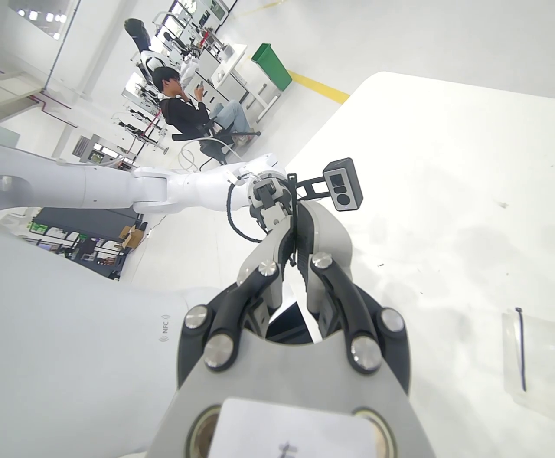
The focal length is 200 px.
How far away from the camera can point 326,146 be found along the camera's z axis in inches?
24.29

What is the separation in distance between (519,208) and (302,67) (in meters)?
2.82

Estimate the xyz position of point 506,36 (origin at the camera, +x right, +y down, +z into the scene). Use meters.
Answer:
(1.188, -0.994, 1.067)

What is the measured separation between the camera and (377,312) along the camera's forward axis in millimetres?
72

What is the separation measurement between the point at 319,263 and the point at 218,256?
2123 millimetres

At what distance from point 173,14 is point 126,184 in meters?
6.39

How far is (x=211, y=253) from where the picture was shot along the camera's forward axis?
6.930 ft

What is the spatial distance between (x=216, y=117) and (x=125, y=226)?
3.28 meters

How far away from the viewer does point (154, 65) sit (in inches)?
77.69

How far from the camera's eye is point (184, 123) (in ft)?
6.41

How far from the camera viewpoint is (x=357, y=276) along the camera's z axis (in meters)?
0.40

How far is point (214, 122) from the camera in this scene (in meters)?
2.12

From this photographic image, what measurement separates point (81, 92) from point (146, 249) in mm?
4265

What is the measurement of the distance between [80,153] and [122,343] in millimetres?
6861

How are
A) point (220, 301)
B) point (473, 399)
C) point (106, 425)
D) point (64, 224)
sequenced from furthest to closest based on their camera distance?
1. point (64, 224)
2. point (473, 399)
3. point (106, 425)
4. point (220, 301)

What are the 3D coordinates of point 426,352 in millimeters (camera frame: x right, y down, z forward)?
(201, 210, 294)

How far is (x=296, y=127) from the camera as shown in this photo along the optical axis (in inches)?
78.36

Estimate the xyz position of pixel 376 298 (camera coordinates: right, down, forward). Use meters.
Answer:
(0.155, 0.159, 0.363)

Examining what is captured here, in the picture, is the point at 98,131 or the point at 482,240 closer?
the point at 482,240

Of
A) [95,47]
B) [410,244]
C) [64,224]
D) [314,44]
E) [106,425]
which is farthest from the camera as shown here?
[95,47]

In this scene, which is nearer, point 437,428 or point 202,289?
point 437,428

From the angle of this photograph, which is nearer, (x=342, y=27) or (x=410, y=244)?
(x=410, y=244)

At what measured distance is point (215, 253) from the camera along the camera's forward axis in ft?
6.79
